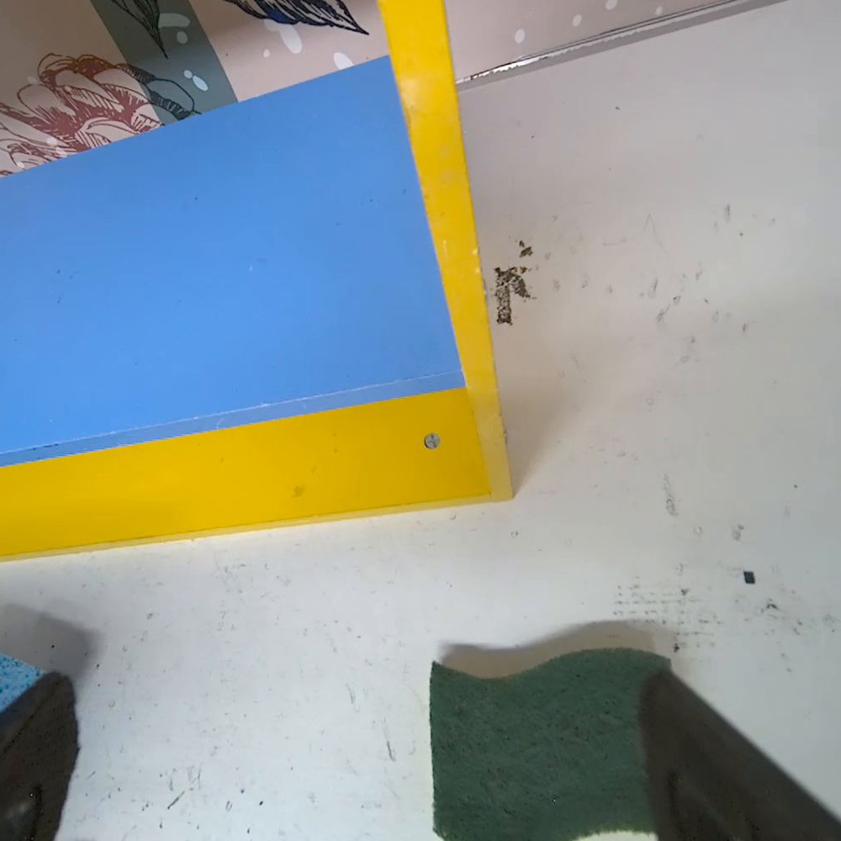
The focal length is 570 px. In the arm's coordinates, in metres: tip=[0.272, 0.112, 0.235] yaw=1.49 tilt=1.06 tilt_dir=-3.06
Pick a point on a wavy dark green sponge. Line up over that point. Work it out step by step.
Wavy dark green sponge: at (531, 752)
Where the gripper would land: (475, 738)
Gap right in the image ≈ 0.023 m
Gap up in the image ≈ -0.005 m
Image right, in the arm's axes = (cos(yaw), sin(yaw)) = (cos(1.49), sin(1.49)) = (0.081, 0.997)
Image up, in the arm's axes = (-sin(yaw), cos(yaw)) = (-0.997, 0.081)
Move = gap right * image right + gap up * image up = 0.023 * (0.081, 0.997) + (-0.005) * (-0.997, 0.081) = (0.007, 0.023) m
Target = tip + move = (0.272, 0.112) + (0.007, 0.023) = (0.279, 0.135) m
Distance to move = sqrt(0.007^2 + 0.023^2) = 0.024 m
Lined up already (within 0.02 m)? 0.024 >= 0.02, so no
